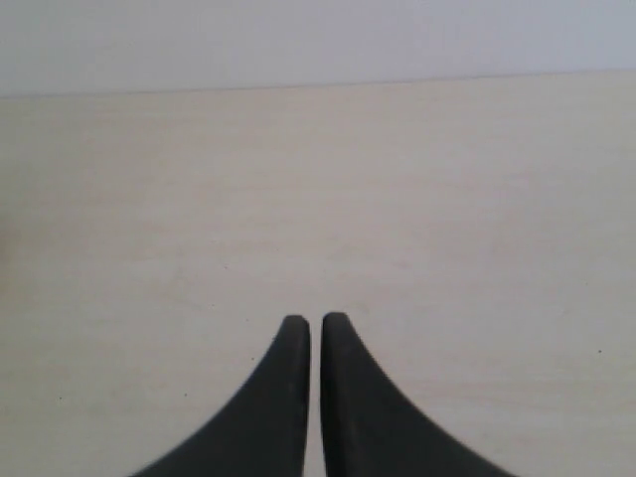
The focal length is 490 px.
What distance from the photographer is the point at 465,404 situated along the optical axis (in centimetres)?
28.4

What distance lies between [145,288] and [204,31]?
0.385m

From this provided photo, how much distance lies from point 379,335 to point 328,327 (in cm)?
22.6

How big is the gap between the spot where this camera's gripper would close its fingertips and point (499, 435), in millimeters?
199

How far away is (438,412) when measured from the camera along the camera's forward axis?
28.2cm

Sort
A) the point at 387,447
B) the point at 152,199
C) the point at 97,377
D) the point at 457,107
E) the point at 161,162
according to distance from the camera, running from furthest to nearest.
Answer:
the point at 457,107
the point at 161,162
the point at 152,199
the point at 97,377
the point at 387,447

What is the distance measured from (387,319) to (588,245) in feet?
0.569

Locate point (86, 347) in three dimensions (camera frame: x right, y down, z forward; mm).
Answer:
(-156, 87, 335)

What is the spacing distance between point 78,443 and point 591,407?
291 mm

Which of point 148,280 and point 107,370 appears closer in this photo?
point 107,370

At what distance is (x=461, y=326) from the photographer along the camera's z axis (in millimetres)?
328

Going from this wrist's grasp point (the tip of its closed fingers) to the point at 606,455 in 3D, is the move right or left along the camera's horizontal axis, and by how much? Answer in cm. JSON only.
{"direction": "right", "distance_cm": 15.2}

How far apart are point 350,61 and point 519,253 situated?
1.190 ft

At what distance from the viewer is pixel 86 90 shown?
2.252 feet

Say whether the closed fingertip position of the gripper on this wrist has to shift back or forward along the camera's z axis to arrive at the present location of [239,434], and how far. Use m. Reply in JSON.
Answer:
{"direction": "back", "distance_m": 0.051}

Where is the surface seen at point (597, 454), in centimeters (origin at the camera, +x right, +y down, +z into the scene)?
(14.7, 12.3, 25.8)

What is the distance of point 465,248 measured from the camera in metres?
0.387

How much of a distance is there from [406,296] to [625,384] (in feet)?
0.452

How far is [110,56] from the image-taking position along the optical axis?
0.655 meters

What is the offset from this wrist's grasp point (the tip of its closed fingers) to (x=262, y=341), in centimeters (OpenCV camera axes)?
(-3.6, 5.1, 20.9)

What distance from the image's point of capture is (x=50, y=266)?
0.402m

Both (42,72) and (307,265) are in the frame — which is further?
(42,72)

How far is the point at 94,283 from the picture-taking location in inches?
15.09

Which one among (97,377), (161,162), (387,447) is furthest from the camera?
(161,162)

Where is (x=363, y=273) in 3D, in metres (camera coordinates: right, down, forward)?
(0.035, 0.042, 0.372)

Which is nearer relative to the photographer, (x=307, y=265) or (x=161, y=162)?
(x=307, y=265)

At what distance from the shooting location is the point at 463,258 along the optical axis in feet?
1.241
